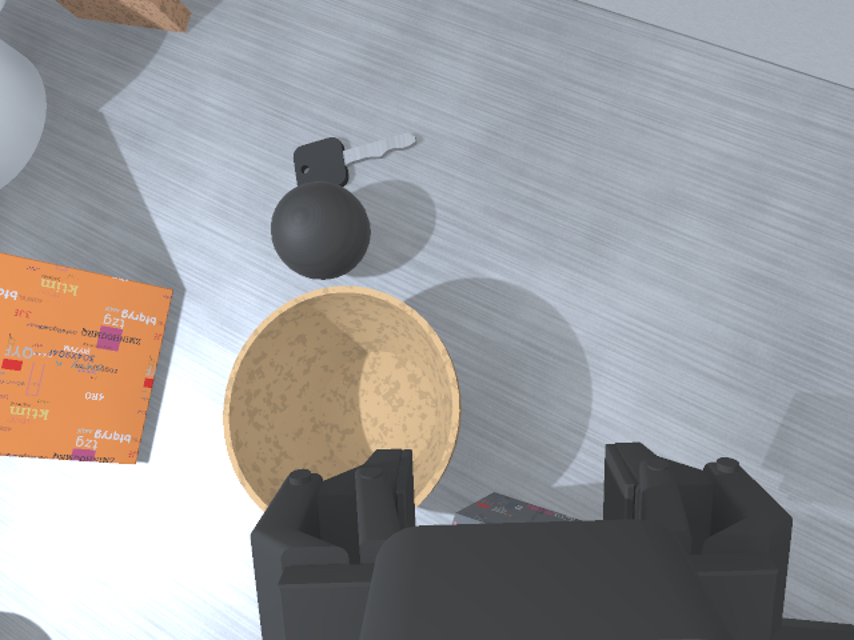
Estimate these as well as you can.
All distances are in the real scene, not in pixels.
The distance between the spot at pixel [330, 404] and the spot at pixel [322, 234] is 7.3cm.
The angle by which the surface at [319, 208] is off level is 24°.
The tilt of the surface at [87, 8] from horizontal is 90°.
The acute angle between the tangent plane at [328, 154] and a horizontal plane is 0°.
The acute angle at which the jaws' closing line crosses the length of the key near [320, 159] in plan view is 9°.
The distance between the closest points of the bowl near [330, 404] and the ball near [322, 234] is 1.6cm.
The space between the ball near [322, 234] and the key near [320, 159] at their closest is 1.0cm.
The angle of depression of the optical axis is 72°.
